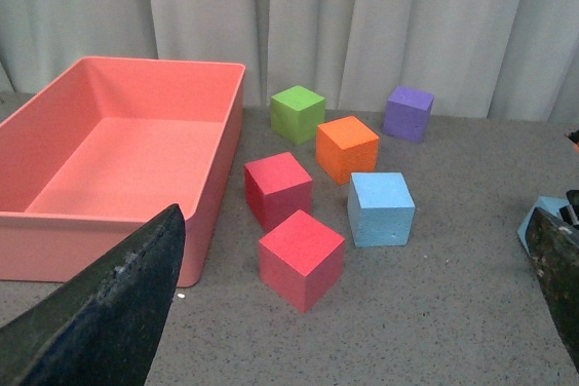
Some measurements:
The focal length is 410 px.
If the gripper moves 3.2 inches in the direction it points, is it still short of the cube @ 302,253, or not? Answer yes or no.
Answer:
Yes
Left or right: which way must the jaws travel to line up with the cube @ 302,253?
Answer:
left
